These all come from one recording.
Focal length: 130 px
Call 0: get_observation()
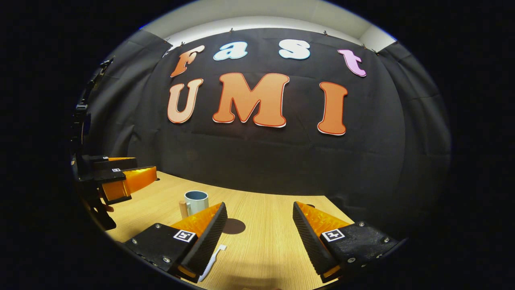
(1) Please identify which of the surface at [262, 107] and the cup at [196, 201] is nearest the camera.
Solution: the cup at [196, 201]
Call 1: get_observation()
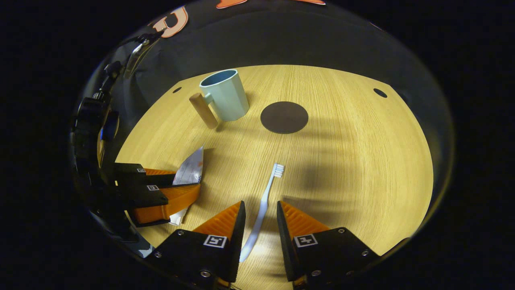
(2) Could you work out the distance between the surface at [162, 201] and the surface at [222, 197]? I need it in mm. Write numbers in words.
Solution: ninety-one millimetres
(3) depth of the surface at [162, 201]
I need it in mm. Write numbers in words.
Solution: ninety-six millimetres
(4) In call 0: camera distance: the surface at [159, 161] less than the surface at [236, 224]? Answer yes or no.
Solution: no
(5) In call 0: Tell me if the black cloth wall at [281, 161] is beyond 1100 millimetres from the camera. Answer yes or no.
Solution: no
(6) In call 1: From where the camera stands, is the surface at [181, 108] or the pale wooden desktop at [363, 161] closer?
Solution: the pale wooden desktop at [363, 161]
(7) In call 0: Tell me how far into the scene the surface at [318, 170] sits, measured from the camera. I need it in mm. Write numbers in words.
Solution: five hundred sixty-seven millimetres
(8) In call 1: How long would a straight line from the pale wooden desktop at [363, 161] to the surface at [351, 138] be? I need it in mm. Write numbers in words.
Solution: forty-nine millimetres
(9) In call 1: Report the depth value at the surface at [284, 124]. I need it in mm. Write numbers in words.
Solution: two hundred nineteen millimetres
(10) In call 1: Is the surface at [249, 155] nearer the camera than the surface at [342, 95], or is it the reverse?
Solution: the surface at [249, 155]
